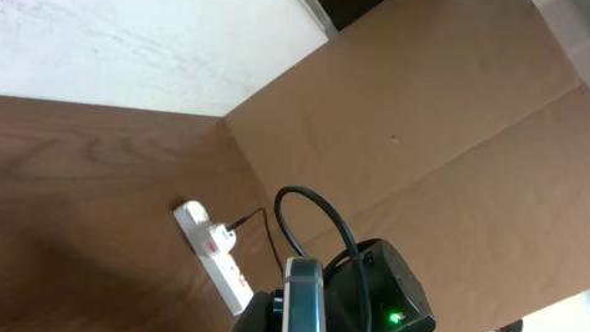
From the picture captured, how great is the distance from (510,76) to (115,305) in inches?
34.55

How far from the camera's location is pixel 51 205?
0.48m

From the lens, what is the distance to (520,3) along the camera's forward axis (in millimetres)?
865

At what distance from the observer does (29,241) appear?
432 millimetres

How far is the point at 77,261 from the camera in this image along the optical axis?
47.2cm

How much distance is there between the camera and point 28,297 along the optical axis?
0.40m

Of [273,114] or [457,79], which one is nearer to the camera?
[457,79]

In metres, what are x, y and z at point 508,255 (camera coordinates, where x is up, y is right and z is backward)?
(-0.205, 0.490, -0.920)

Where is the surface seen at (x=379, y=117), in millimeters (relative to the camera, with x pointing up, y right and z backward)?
(117, 207, -986)

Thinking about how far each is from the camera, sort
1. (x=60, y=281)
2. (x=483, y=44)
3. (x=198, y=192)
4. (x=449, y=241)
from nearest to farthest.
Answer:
(x=60, y=281) < (x=198, y=192) < (x=483, y=44) < (x=449, y=241)

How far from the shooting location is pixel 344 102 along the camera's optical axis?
3.316 feet

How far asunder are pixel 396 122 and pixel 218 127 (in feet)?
1.49

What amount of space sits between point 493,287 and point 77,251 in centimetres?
87.1

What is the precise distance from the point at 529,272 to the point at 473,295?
13.4cm

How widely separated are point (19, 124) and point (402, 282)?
1.646 feet

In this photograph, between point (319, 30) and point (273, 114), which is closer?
point (319, 30)

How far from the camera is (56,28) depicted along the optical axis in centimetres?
45.6

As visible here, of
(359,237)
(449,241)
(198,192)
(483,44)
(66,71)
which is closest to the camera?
(66,71)

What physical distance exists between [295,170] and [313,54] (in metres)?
0.30

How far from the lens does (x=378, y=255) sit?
0.843 ft

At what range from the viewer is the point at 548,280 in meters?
0.90

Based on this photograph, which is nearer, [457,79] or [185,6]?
[185,6]

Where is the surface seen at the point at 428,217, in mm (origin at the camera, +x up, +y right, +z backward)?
(-124, 321, -970)
